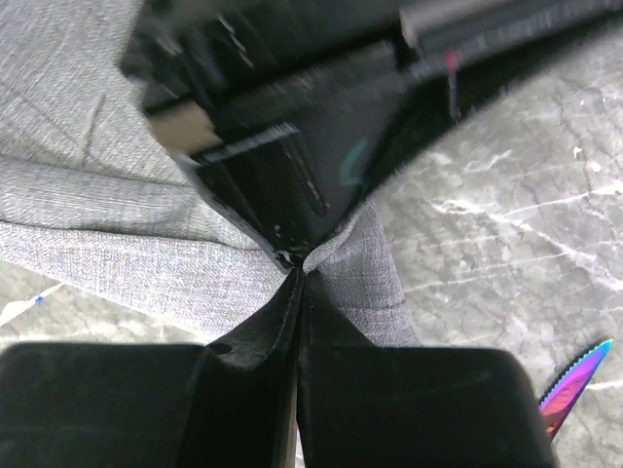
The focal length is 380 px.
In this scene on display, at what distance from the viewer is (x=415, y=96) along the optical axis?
0.09 meters

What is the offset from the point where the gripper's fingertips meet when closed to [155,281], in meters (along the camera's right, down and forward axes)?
(-0.063, 0.002, 0.009)

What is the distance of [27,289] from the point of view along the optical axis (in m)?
0.17

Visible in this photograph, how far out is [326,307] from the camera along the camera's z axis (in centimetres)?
10.3

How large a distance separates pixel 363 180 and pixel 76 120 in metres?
0.11

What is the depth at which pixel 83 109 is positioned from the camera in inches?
5.60

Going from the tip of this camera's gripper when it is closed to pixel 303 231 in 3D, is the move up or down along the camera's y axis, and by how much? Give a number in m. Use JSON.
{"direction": "up", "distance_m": 0.019}

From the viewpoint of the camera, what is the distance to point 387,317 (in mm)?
149

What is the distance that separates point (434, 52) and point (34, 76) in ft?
0.47

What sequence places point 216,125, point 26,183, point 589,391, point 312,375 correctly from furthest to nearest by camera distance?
point 589,391 > point 26,183 > point 216,125 > point 312,375

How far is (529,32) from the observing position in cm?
7.3

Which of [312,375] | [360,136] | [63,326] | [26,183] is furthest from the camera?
[63,326]

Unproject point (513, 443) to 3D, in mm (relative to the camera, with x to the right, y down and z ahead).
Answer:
(15, 16, 29)

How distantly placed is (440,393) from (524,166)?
14.9cm

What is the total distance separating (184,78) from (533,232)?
0.16 meters

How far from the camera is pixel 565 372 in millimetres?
191

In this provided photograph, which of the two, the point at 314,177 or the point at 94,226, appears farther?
the point at 94,226

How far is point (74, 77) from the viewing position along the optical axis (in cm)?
13.8

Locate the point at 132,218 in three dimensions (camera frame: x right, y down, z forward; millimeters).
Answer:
(-73, -5, 150)

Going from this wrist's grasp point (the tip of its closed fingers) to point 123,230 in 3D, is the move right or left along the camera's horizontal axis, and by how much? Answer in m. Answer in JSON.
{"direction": "left", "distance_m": 0.073}

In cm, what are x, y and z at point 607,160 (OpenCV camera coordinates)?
(11.8, -2.9, 15.5)

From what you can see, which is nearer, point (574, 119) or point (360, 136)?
point (360, 136)

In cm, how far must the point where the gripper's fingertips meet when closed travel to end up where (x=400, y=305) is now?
3.9

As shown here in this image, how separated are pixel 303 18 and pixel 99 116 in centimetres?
11.6

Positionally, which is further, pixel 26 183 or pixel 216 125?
pixel 26 183

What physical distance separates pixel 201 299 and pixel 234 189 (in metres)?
0.08

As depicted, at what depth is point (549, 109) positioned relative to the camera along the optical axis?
148mm
